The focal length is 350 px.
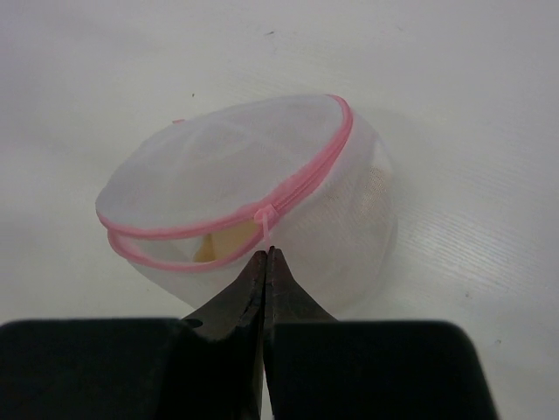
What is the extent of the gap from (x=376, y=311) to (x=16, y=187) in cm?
41.1

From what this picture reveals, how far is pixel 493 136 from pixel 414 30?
11.3cm

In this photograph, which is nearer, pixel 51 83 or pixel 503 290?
pixel 503 290

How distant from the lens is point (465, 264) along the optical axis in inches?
10.64

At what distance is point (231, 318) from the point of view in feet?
0.256

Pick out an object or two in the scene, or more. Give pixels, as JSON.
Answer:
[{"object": "beige bra", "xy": [229, 242]}]

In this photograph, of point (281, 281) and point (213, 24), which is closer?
point (281, 281)

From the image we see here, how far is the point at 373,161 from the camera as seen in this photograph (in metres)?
0.295

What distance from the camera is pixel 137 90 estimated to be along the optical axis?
1.183ft

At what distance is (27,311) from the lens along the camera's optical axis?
37.1 centimetres

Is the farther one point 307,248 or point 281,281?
point 307,248

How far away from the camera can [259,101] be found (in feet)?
1.064

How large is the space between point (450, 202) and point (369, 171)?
0.225ft

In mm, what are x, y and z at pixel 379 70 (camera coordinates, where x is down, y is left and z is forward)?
(-124, -86, 300)

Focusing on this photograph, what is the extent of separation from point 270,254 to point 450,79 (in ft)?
0.800

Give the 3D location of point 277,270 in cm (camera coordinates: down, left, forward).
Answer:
(1.9, 0.1, 11.4)

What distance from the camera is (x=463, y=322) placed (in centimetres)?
26.7

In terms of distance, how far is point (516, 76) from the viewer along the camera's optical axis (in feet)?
0.895
